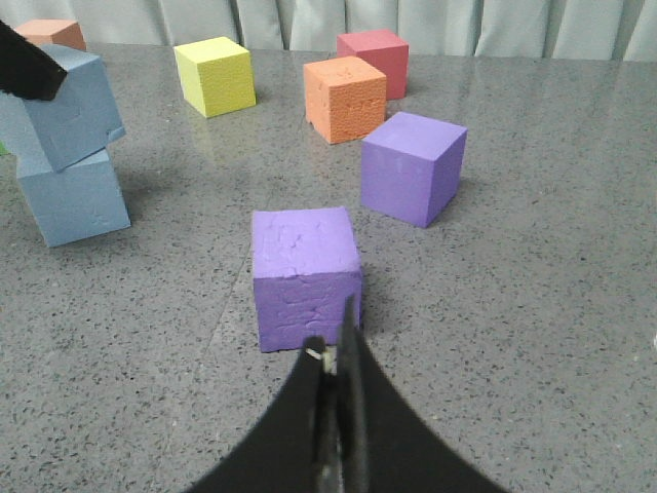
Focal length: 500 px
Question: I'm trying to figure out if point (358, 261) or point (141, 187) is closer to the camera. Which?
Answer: point (358, 261)

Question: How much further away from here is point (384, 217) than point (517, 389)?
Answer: 0.125 meters

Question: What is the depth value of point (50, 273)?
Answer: 0.354 meters

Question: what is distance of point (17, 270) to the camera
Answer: 0.357 meters

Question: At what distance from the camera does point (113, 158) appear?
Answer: 0.480 meters

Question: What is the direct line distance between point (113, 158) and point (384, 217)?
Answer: 0.266 meters

